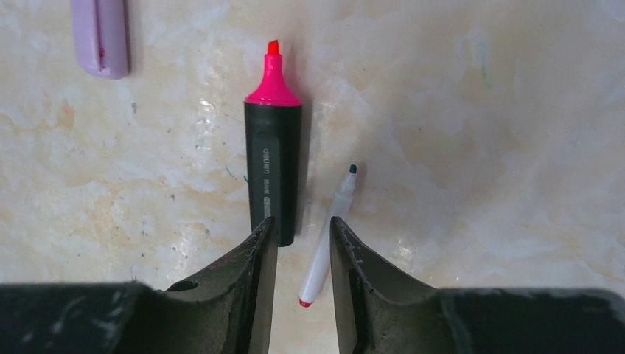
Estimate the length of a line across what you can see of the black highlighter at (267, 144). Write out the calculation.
Physical size ≈ 2.6 cm
Opposite edges: (246, 144), (300, 144)
Size in the image = 300 - 246 = 54 px
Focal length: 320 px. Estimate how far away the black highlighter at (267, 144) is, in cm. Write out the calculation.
Distance from the camera = focal length · physical size / size in the image = 320 · 2.6 / 54 = 15.4 cm
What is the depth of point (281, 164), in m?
0.149
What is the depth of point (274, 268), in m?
0.132
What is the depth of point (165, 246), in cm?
20.9
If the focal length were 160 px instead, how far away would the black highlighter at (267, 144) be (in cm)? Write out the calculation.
Distance from the camera = focal length · physical size / size in the image = 160 · 2.6 / 54 = 7.7 cm
